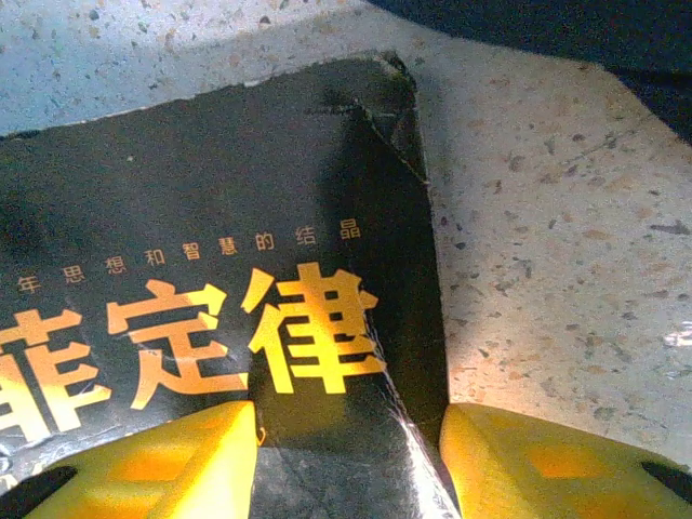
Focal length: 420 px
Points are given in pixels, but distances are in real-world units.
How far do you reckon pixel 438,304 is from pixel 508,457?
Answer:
I get 1.2 inches.
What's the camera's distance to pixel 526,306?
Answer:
Looks like 3.1 inches.
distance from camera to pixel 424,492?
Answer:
About 3.8 inches from the camera.
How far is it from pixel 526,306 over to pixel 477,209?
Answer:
The distance is about 0.8 inches.
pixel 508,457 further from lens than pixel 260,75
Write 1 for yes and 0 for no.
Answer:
0
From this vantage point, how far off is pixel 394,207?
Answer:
Maybe 3.1 inches.
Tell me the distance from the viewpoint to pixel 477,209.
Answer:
Approximately 3.0 inches.
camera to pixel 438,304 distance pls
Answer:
Approximately 3.3 inches.
